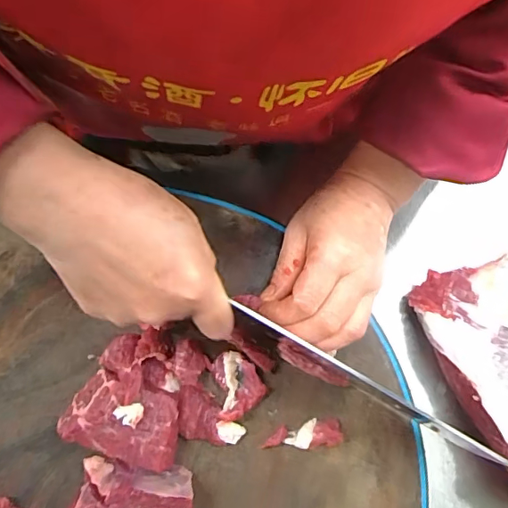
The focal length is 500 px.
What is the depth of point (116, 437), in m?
0.31
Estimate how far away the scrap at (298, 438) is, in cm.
33.1
